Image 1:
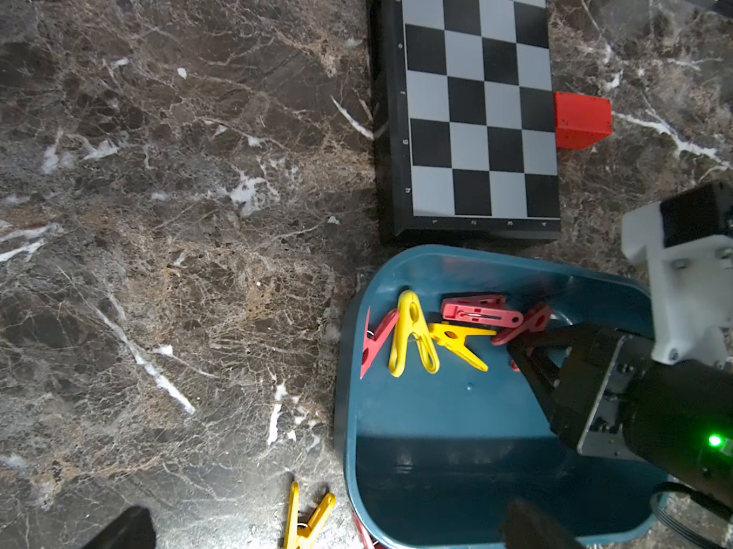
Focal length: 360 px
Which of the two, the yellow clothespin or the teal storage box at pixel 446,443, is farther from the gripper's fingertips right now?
teal storage box
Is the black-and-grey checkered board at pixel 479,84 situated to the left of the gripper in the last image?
No
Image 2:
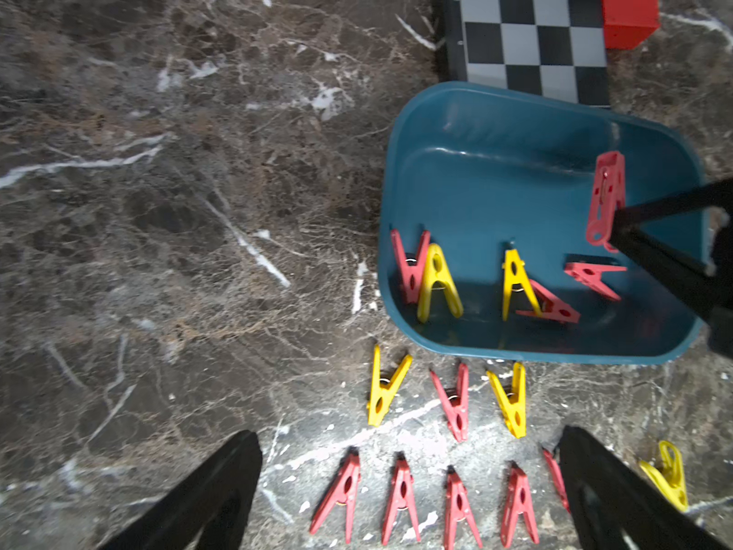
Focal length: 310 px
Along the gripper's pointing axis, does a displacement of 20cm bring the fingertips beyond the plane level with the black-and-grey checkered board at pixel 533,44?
No
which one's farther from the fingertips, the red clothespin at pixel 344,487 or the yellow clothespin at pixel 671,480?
yellow clothespin
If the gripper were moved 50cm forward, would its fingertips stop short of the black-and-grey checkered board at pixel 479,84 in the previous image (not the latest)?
No
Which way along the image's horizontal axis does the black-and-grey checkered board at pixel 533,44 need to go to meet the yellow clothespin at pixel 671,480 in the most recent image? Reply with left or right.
right
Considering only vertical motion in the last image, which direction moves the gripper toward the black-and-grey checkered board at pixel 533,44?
up
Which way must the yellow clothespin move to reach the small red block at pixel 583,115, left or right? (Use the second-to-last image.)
right
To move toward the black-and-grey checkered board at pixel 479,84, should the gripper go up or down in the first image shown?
up
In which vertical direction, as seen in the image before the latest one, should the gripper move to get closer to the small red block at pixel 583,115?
up
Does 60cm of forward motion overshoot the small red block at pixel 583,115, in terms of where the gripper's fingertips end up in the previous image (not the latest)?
Yes
